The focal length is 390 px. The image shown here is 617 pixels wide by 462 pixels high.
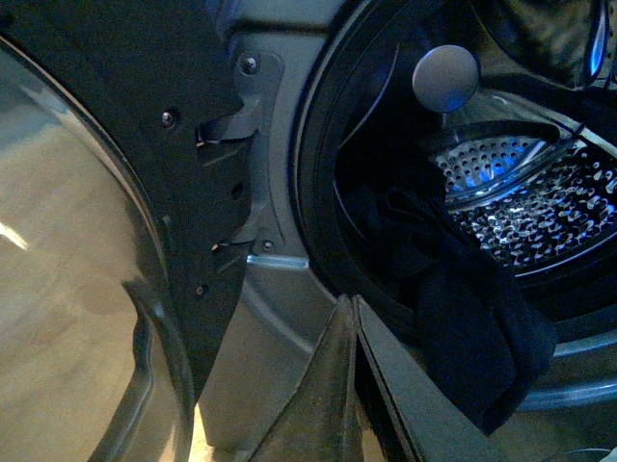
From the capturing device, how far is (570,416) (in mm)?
428

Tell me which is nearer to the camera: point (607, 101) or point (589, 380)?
point (589, 380)

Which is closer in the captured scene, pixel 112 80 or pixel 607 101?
pixel 112 80

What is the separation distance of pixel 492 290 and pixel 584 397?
17.2 centimetres

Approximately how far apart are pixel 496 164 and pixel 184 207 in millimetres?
681

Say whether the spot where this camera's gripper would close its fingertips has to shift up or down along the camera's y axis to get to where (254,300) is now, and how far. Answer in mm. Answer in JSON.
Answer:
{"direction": "down", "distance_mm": 42}

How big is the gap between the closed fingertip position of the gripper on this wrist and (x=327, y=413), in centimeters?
4.2

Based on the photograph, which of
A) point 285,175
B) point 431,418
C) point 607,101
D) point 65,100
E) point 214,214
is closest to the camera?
point 431,418

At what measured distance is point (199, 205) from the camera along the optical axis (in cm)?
23.4

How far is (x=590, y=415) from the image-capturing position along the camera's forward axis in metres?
0.425

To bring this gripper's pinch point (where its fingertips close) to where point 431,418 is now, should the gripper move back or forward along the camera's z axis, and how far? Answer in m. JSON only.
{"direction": "back", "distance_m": 0.040}

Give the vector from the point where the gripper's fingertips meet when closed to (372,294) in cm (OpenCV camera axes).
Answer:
(5.1, 3.7, 26.7)

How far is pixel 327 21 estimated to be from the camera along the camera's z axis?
235 mm

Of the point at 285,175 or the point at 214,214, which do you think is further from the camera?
the point at 285,175

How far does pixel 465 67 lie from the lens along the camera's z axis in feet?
2.011

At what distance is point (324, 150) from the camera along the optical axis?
0.926 feet

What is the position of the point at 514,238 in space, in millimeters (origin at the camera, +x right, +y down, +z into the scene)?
(353, 3, 655)

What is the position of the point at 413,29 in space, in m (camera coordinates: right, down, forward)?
(0.064, -0.127, 0.234)

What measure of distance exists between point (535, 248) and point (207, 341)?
550mm

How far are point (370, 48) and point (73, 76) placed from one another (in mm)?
171

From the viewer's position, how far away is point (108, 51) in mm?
154

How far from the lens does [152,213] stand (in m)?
0.199

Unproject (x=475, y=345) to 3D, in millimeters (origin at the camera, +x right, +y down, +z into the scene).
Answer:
(153, 99, 348)

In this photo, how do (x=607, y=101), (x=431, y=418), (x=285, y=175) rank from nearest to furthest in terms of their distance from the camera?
(x=431, y=418)
(x=285, y=175)
(x=607, y=101)

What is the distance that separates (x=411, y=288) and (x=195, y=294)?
0.224 meters

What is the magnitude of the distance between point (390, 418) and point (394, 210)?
38.9cm

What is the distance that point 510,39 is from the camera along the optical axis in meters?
0.605
